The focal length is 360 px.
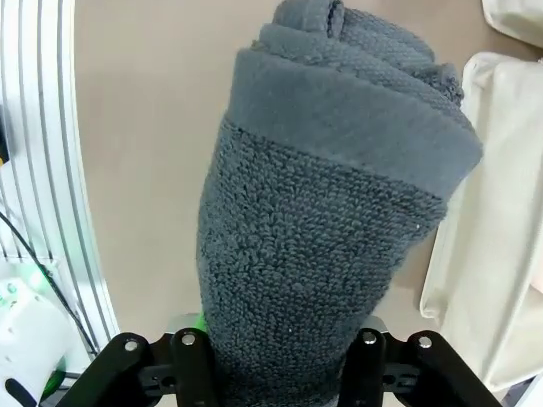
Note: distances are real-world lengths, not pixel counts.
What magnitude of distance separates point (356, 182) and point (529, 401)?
83.2cm

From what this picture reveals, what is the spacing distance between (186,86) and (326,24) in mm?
195

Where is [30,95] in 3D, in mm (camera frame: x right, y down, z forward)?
(-298, -133, 365)

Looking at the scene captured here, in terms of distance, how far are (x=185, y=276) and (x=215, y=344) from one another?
0.224 m

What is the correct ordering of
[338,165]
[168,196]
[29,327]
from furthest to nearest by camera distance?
[29,327], [168,196], [338,165]

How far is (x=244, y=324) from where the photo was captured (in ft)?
0.307

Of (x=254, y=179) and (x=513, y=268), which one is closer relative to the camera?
(x=254, y=179)

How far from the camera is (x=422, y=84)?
7.7 cm

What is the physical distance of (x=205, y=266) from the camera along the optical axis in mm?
99

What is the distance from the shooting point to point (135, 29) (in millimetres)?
233

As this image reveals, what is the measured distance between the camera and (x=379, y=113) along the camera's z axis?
75mm

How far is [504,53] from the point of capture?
0.868 ft

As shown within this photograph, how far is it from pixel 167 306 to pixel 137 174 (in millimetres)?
131

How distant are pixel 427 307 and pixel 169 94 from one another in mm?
322

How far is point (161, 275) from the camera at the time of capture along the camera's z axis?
0.313 metres

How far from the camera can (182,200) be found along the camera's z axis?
28.8cm

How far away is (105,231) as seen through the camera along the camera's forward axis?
29.2 centimetres

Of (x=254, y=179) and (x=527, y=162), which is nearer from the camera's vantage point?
(x=254, y=179)

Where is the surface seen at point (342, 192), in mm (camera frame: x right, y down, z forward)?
(16, -2, 78)

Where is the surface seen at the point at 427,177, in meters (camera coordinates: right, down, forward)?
(0.037, -0.006, 0.082)

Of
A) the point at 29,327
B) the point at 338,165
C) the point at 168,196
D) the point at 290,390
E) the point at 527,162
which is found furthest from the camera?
the point at 29,327

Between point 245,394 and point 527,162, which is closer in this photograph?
point 245,394

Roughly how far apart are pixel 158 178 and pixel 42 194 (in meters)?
0.254
